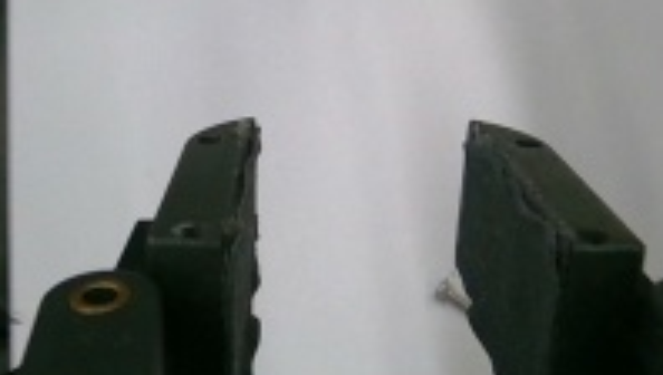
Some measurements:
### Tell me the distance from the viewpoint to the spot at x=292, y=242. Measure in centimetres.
21.8 cm

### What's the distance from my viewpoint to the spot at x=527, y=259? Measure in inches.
3.3 in

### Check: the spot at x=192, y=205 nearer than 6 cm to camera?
No

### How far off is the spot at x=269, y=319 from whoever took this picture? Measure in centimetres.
21.3 cm

